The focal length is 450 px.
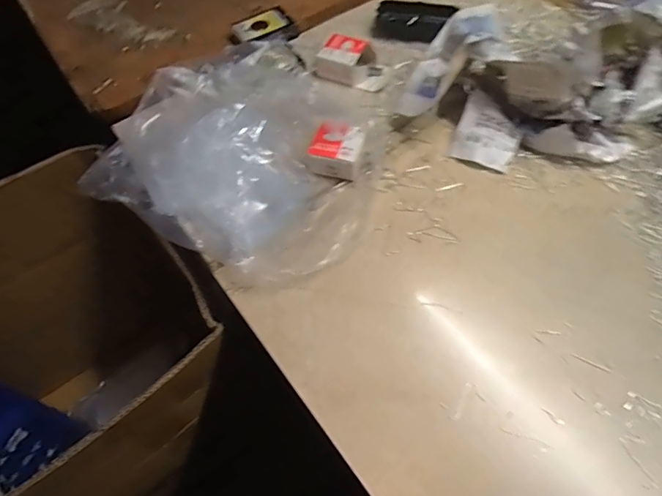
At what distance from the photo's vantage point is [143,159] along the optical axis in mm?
498

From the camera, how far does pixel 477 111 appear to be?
509 millimetres

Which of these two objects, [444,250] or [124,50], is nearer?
[444,250]

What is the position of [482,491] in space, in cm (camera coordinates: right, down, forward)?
(11.3, 18.2, 34.0)

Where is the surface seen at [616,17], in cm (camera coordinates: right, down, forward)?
(26.5, -21.4, 42.1)

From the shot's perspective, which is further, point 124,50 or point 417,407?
point 124,50

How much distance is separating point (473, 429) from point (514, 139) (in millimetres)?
305

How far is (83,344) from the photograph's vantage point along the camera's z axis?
2.636ft

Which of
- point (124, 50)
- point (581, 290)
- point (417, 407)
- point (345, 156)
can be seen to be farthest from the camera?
point (124, 50)

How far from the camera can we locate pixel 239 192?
428 mm

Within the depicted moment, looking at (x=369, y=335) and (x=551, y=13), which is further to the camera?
(x=551, y=13)

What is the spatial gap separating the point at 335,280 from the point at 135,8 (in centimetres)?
51.7

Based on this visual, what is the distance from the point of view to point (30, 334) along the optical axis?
28.19 inches

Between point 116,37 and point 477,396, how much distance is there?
66.1 centimetres

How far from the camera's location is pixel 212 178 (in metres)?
0.449

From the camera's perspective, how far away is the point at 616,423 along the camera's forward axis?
0.353 m

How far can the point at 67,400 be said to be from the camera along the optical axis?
2.836 feet

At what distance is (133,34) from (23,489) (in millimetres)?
556

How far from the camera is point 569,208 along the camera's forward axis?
1.519ft

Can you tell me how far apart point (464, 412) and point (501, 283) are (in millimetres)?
127

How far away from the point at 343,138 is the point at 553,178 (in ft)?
0.741

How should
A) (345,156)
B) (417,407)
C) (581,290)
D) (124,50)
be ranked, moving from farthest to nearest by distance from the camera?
1. (124,50)
2. (345,156)
3. (581,290)
4. (417,407)

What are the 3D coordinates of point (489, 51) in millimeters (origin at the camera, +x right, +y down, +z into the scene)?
(166, -206, 475)
